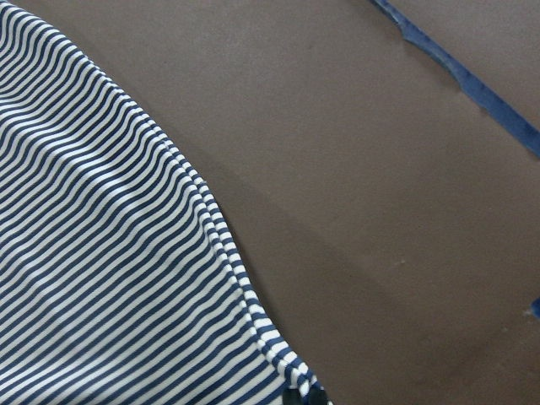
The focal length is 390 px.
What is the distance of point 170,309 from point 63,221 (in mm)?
86

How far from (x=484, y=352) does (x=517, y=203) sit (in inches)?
2.86

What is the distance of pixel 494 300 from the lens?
0.18 metres

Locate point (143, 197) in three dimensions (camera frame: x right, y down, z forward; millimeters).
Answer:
(-73, -2, 223)

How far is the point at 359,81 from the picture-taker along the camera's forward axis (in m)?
0.22

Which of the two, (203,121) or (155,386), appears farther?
(203,121)

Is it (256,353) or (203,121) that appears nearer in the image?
(256,353)

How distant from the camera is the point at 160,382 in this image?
0.20 m

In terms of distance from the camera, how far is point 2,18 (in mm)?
261

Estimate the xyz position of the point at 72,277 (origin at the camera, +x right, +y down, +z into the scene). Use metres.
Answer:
(-0.113, 0.043, 0.222)

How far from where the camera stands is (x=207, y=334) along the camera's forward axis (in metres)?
0.20

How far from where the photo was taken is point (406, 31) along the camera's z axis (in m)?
0.22

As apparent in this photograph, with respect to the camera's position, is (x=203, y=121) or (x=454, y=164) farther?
(x=203, y=121)

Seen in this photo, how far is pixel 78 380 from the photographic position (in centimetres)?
20.5

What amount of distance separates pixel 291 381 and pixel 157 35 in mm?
214

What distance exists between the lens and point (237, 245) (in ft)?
0.69

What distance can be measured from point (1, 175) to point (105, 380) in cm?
14.3
